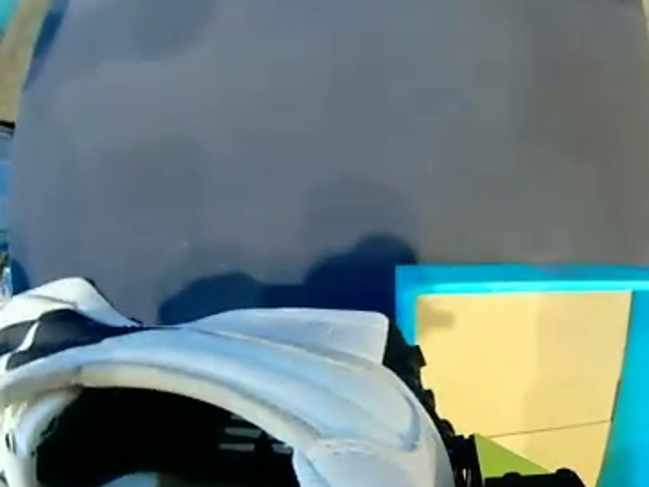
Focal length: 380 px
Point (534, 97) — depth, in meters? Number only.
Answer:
0.358
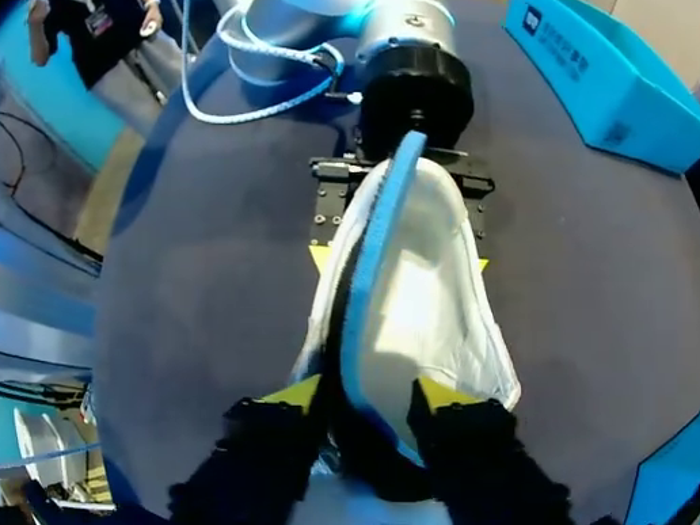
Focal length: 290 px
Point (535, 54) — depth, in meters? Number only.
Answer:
0.310
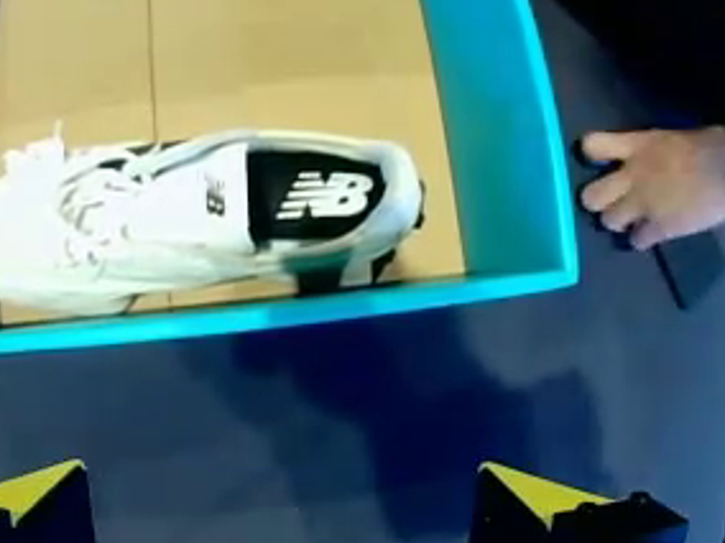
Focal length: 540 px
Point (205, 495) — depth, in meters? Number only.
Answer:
0.351
